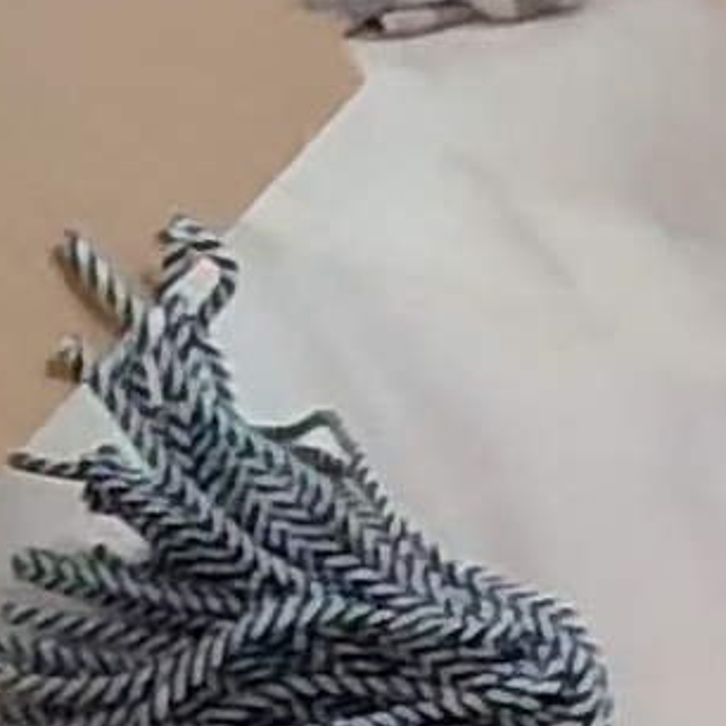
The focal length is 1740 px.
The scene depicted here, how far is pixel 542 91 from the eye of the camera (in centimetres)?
72.7

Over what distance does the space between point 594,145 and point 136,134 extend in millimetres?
299

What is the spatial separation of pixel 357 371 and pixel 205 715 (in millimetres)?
157

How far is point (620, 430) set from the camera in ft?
1.85

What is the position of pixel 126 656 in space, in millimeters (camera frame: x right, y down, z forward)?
(-59, 73, 453)

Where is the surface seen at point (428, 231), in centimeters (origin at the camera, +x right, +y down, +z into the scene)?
(2.4, -4.8, 63.9)

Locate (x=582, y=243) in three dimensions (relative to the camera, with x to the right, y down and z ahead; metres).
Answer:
(0.082, -0.045, 0.649)

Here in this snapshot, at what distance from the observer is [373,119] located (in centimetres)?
68.4

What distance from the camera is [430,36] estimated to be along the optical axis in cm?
76.8

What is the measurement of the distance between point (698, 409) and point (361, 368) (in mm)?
113

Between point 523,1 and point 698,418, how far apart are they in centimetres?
28.6

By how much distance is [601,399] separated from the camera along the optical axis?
0.57 m

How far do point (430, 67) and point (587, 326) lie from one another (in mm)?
183

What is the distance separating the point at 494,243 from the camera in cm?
63.9

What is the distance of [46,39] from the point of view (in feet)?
1.43

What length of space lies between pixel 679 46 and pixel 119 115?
15.78 inches

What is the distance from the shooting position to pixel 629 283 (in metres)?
0.63

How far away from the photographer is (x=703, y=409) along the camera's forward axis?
572 millimetres
